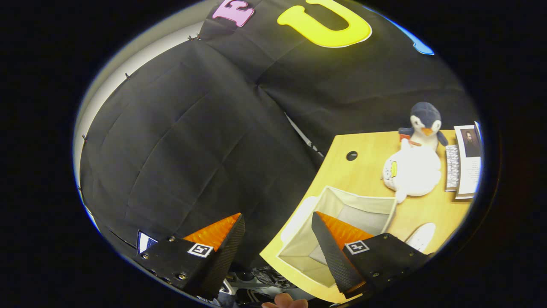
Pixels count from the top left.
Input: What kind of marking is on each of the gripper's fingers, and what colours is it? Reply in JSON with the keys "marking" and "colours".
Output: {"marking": "square printed tag", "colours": ["black", "white"]}
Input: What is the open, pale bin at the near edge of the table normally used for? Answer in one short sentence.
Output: It is used for holding and storing things.
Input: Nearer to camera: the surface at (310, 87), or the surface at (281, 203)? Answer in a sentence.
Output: It looks like the surface at (310, 87) is nearer.
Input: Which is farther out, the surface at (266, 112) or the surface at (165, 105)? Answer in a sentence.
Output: The surface at (266, 112) is more distant.
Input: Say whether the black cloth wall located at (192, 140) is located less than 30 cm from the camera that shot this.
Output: no
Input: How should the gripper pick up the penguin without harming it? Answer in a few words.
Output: Squeeze gently around its body.
